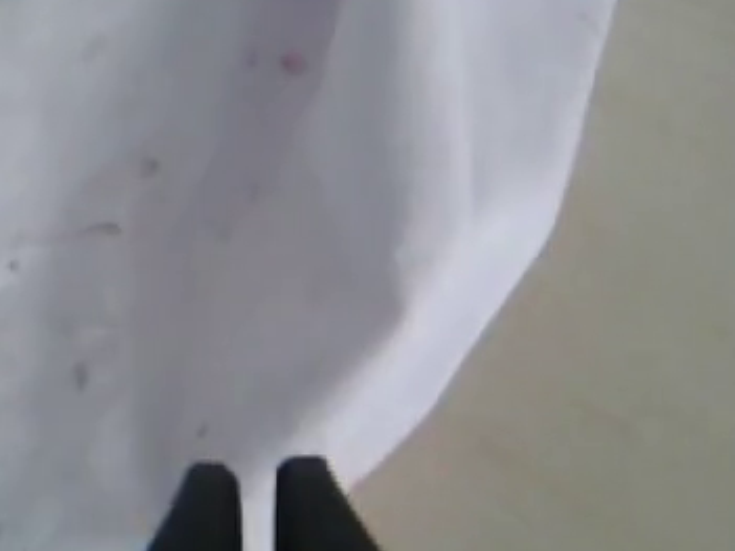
Straight-line distance, pixel column 629, row 497 to pixel column 733, row 143?
A: 7 cm
B: 4 cm
Answer: A
Straight-line distance, pixel column 700, row 359 to pixel column 627, row 501?
A: 3 cm
B: 6 cm
Answer: A
Straight-line distance, pixel column 702, row 472 to pixel column 317, row 539?
A: 120 cm
B: 13 cm
C: 56 cm
D: 27 cm
Answer: B
What's the depth of pixel column 702, row 472 in this frame?
A: 20 cm
B: 9 cm
Answer: A
What's the depth to pixel column 733, row 143?
A: 20 cm
B: 9 cm
C: 2 cm
D: 5 cm
Answer: A
what depth is pixel column 700, row 359 at
A: 20 cm
B: 6 cm
C: 3 cm
D: 11 cm
Answer: A
What distance separates pixel column 317, row 539 from the camera?
A: 10 cm
B: 40 cm
C: 20 cm
D: 83 cm
Answer: A
